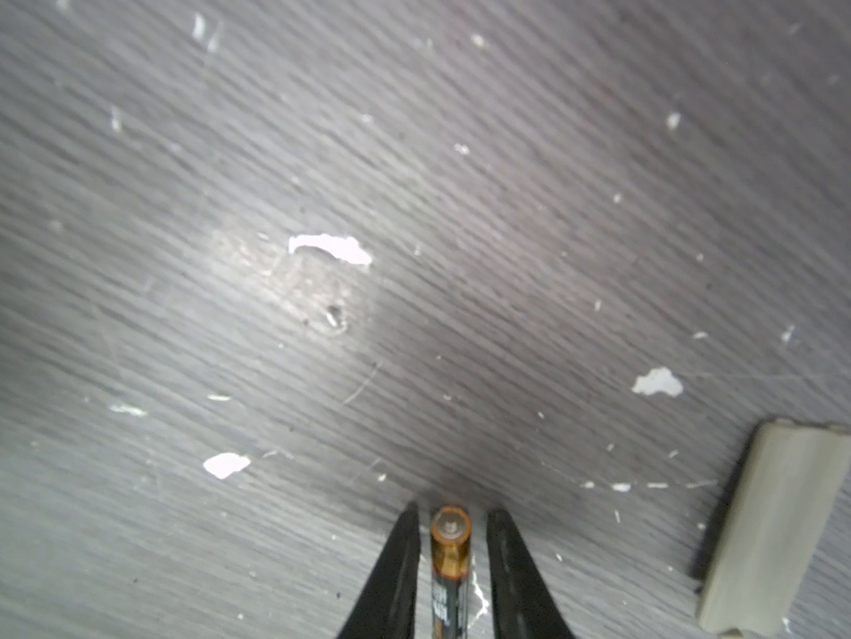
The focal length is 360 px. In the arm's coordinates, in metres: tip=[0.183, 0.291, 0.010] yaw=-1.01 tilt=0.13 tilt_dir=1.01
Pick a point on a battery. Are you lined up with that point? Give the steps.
Battery: at (449, 526)
Where the gripper would land: (452, 528)
Offset right in the image ≈ 0.000 m
Offset up in the image ≈ 0.004 m
Image right, in the arm's axes = (cos(yaw), sin(yaw)) = (cos(-1.01), sin(-1.01)) = (0.532, -0.847)
Image up, in the arm's axes = (-sin(yaw), cos(yaw)) = (0.847, 0.532)
Move = offset right × image right + offset up × image up = 0.000 × (0.532, -0.847) + 0.004 × (0.847, 0.532) = (0.003, 0.002) m
Goal = tip + move = (0.183, 0.291) + (0.003, 0.002) = (0.186, 0.293) m
Distance to move = √(0.003² + 0.002²) = 0.004 m
Lined up (within 0.02 m)? 0.004 < 0.02, so yes
